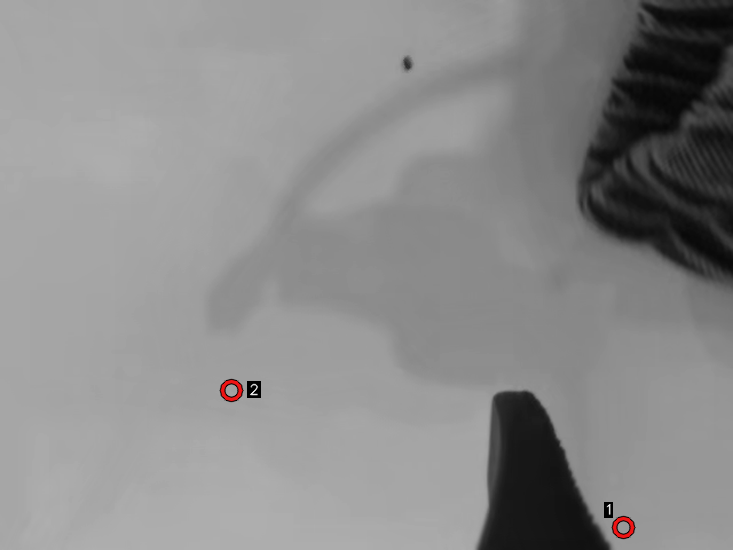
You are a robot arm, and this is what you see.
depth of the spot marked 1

26.8 cm, roughly.

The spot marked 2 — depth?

27.0 cm, roughly.

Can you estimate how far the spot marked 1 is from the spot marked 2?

My estimate is 15.8 cm.

